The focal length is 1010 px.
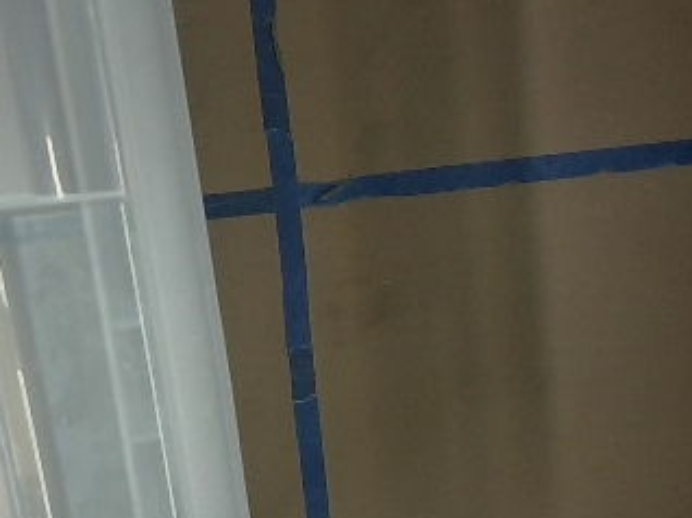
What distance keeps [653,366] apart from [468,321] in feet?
0.259

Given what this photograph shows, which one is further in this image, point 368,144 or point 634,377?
point 634,377

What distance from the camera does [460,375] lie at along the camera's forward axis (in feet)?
1.370

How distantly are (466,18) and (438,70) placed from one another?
0.021 metres

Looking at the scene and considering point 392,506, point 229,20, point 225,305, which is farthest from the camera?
point 392,506

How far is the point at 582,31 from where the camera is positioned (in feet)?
1.281

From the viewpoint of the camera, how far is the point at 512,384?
1.379 ft

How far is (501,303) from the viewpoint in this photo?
41.2 cm

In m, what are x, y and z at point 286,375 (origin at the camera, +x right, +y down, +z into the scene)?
(-0.024, 0.047, 0.411)

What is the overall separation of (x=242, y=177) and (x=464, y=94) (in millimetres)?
89

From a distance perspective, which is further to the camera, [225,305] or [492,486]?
[492,486]

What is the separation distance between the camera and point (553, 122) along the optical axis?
0.397 metres

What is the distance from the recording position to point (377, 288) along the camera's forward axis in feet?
1.331

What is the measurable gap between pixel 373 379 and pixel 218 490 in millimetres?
158

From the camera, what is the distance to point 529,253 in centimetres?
40.8

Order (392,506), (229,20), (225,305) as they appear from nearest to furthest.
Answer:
(229,20)
(225,305)
(392,506)

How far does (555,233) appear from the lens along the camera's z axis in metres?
0.407

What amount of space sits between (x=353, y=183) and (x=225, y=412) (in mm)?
154

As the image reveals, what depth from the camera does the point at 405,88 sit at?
0.389 metres

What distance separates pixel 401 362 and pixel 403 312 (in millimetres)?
21

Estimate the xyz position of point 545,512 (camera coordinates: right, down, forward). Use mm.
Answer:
(84, 108, 435)

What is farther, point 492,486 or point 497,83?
point 492,486

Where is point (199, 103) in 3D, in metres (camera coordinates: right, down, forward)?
(-0.056, -0.059, 0.382)
